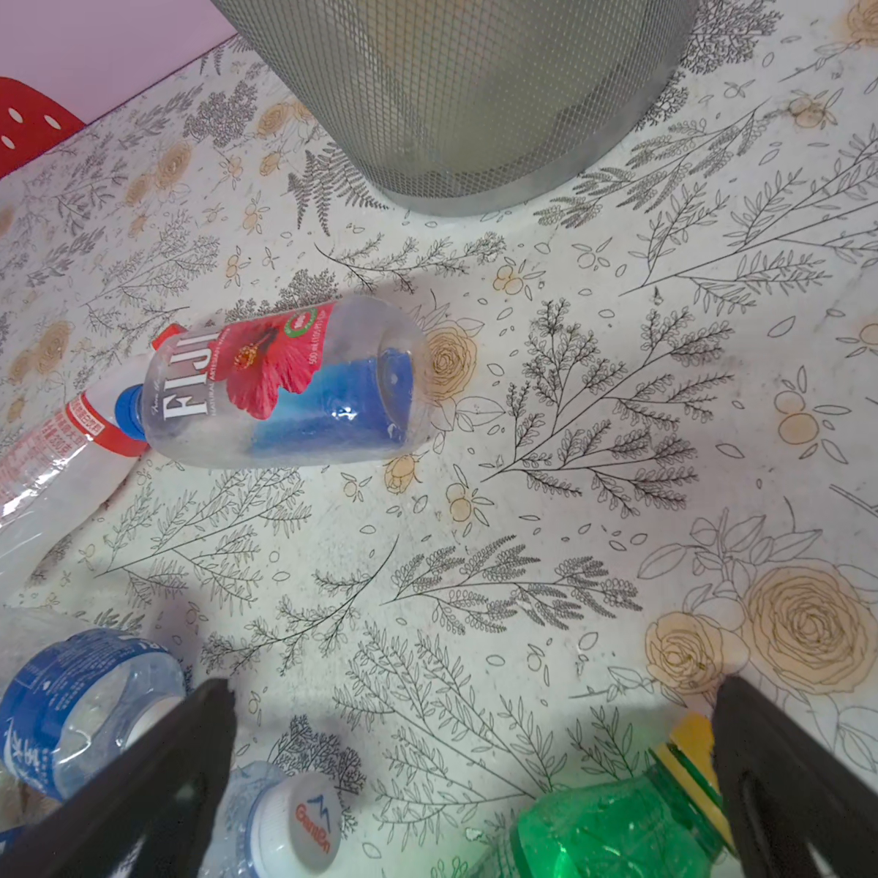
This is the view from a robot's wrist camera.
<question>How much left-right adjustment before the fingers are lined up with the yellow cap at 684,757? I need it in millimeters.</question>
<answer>About 64 mm right.</answer>
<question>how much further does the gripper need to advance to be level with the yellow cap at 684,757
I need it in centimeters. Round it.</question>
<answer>Roughly 3 cm.</answer>
